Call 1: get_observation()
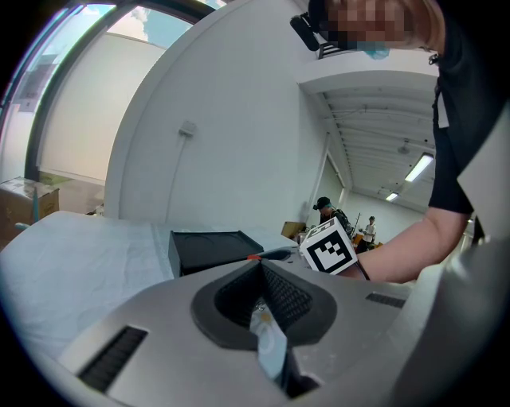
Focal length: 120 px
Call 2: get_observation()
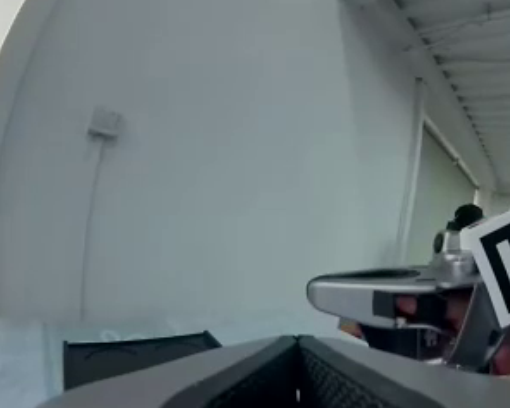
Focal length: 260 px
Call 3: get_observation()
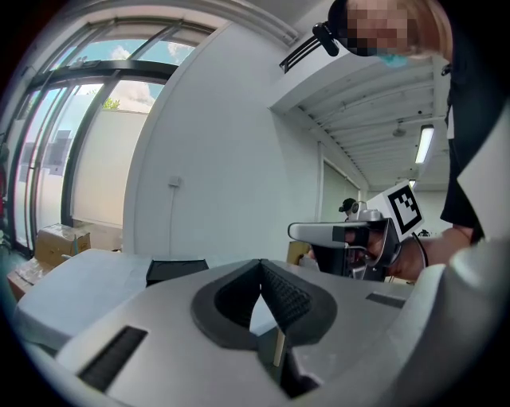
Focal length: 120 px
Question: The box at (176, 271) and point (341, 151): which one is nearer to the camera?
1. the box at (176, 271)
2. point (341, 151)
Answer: 1

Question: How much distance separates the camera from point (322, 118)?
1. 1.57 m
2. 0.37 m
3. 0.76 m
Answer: 1

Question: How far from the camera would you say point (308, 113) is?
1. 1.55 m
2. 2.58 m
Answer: 1

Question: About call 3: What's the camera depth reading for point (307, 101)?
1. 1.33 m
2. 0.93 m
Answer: 1

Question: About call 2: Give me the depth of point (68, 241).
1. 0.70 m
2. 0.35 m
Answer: 1

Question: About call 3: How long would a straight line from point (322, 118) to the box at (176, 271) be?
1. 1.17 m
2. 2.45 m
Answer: 2

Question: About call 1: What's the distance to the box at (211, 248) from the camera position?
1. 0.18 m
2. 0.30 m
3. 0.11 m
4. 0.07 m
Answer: 2

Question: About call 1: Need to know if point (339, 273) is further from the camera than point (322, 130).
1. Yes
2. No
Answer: 2

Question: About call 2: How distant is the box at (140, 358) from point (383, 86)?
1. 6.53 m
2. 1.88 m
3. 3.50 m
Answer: 2

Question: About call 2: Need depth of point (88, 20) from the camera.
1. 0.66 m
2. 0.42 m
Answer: 1

